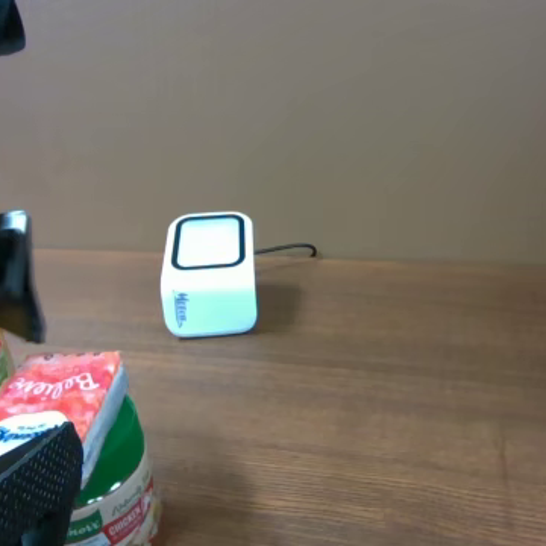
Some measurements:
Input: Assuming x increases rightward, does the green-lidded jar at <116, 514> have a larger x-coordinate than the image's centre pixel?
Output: No
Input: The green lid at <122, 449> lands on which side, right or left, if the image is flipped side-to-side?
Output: Right
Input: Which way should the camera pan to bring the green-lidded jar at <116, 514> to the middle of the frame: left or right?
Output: Left
